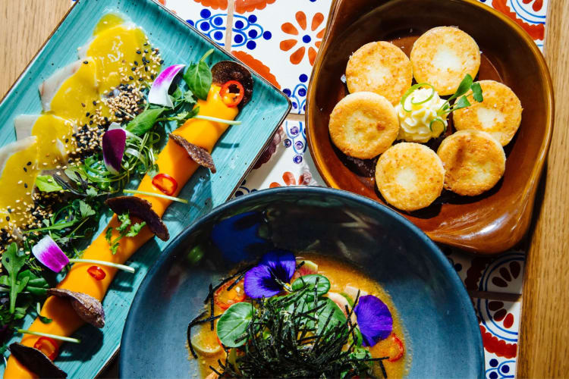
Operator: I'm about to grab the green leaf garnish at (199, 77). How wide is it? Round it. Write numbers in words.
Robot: Two centimetres.
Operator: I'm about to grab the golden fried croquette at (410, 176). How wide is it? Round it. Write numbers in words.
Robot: Five centimetres.
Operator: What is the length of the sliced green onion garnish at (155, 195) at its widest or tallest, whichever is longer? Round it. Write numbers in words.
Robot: Four centimetres.
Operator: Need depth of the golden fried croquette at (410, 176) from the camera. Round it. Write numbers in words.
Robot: Forty-three centimetres.
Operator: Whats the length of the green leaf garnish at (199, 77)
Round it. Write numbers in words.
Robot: Three centimetres.
